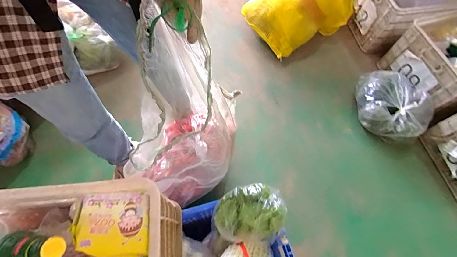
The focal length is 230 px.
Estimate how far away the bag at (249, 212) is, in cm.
61.3
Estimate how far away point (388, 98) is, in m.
1.010
